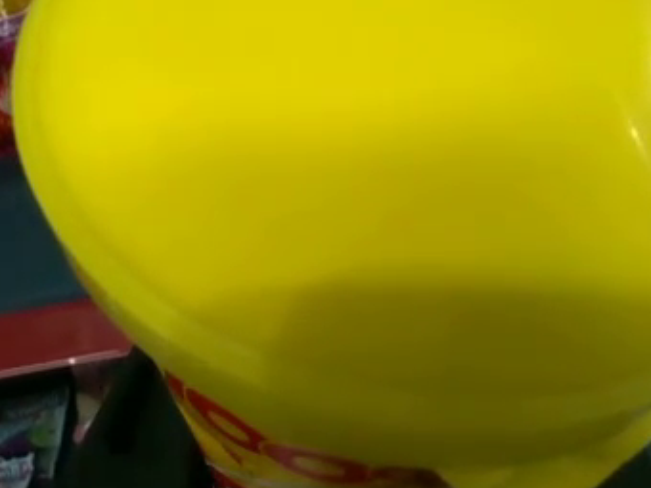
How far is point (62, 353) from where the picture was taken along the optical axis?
350 millimetres

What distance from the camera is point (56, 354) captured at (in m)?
0.351

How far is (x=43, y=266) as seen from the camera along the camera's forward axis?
1.239 ft

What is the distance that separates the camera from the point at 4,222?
16.59 inches

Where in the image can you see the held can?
(406,184)

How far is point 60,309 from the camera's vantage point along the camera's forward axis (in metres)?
0.349
